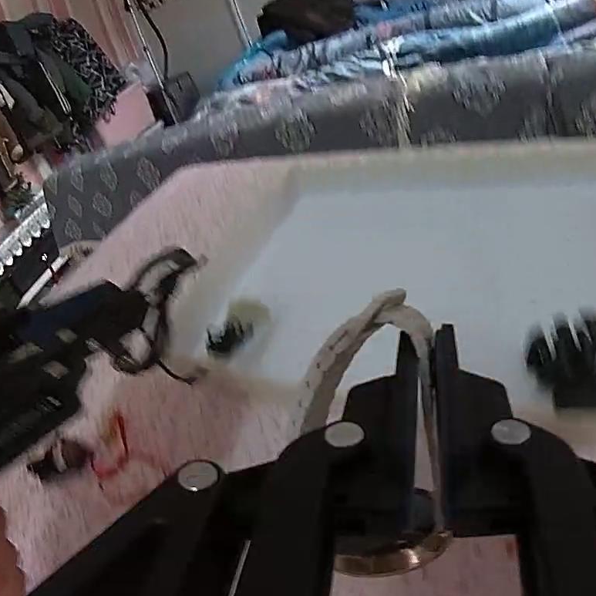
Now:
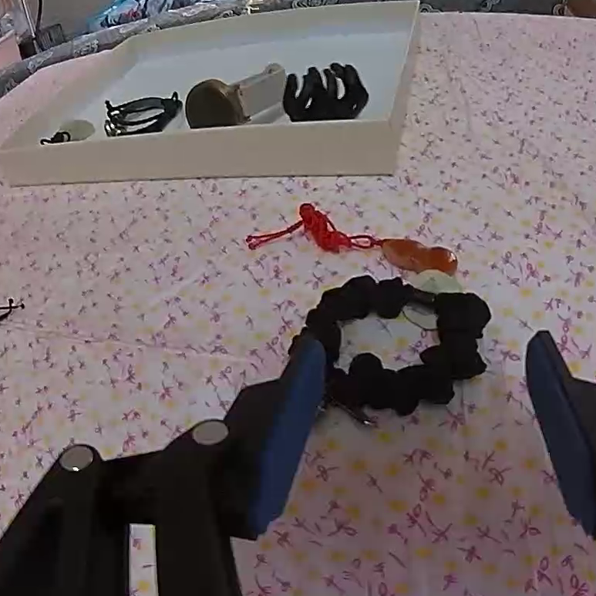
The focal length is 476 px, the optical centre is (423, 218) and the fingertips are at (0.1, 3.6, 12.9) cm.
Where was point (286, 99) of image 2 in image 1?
[532, 362]
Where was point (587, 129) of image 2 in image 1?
out of view
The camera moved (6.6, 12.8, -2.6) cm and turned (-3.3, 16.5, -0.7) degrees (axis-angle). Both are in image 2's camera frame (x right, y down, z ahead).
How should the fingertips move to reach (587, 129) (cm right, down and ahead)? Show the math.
Same point in image 1: out of view, so can't triangulate
Estimated depth ≈ 28.8 cm
Right of the camera ≈ 10.5 cm
Down from the camera ≈ -5.7 cm
Offset = (right, down, depth) − fingertips = (10.5, -5.7, 28.8) − (0.1, 3.6, 12.9) = (10.4, -9.3, 15.9) cm
Would the fingertips close on that exact spot? no
